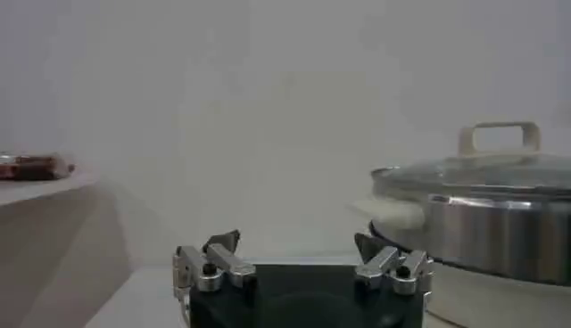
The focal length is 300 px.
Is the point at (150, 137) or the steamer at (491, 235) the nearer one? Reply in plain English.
Comparing the point at (150, 137) with the steamer at (491, 235), the nearer to the camera is the steamer at (491, 235).
